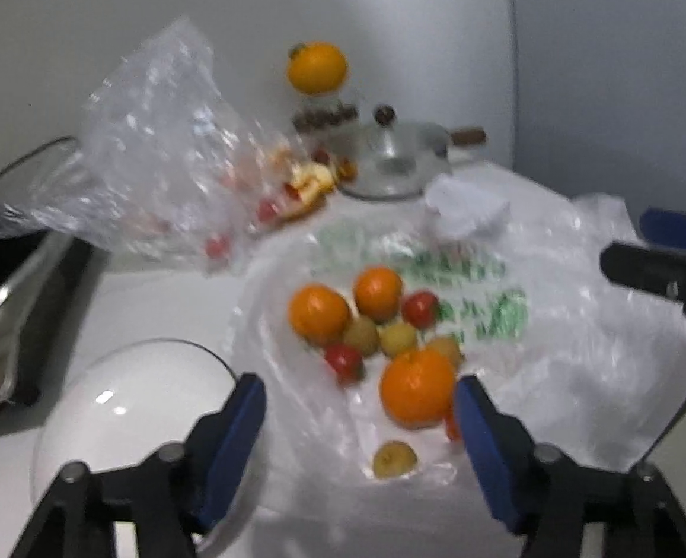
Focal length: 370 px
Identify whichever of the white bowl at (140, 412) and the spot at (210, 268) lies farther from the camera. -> the spot at (210, 268)
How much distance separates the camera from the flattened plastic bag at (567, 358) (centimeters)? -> 20.3 centimeters
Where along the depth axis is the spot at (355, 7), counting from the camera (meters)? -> 0.552 meters
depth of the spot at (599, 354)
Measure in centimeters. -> 19.7 centimeters
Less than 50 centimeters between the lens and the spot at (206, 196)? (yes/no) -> yes
